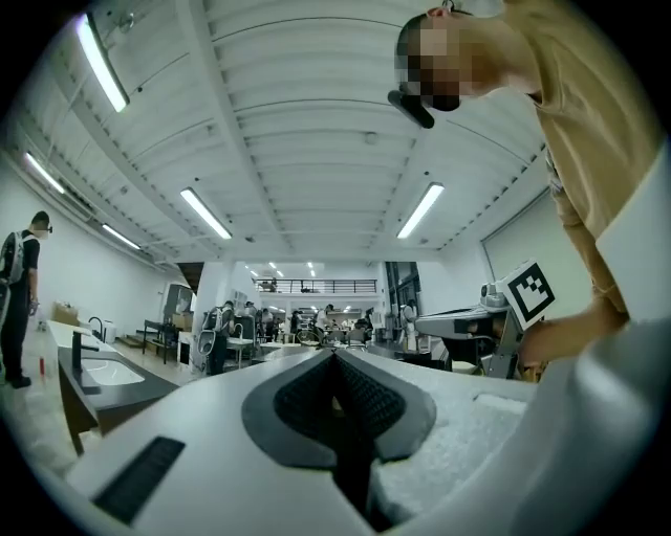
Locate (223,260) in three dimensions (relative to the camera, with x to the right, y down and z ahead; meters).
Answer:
(-2.883, -0.208, 3.483)

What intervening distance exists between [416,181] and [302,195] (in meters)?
1.68

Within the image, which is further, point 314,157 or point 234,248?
point 234,248

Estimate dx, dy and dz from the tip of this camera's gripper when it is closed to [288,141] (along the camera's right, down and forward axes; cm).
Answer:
(-55.9, -146.0, 133.1)

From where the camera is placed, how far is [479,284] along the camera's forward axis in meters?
2.79

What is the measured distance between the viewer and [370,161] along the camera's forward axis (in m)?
1.72

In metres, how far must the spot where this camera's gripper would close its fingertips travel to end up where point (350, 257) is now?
3.75

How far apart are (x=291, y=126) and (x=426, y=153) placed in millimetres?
1501

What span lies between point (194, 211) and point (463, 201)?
485.1 centimetres

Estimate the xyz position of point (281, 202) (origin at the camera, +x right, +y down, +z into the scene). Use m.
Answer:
(-0.908, -1.051, 2.339)

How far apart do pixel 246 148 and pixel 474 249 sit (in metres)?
4.40

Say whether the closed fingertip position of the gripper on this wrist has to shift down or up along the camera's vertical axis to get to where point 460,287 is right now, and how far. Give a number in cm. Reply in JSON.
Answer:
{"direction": "down", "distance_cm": 42.0}

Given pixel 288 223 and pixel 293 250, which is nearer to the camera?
pixel 288 223

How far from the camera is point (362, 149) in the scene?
5.140ft

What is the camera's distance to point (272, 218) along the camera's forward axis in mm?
2449

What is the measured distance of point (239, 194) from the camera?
6.752 feet

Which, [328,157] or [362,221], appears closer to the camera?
[328,157]

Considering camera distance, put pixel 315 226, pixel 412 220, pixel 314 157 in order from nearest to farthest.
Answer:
pixel 314 157
pixel 412 220
pixel 315 226

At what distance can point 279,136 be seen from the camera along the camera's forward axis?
1367 millimetres

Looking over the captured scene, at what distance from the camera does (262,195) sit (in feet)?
6.60

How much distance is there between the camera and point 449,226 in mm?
2948

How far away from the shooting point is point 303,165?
5.779 ft

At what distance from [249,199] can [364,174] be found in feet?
5.83

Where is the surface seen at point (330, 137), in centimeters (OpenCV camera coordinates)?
(-8.5, -142.0, 143.1)

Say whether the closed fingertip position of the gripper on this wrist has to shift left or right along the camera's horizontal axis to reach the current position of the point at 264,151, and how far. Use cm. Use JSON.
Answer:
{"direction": "left", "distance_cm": 87.0}

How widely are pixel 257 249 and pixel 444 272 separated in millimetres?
4984

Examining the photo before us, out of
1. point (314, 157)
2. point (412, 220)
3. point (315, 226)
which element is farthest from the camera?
point (315, 226)
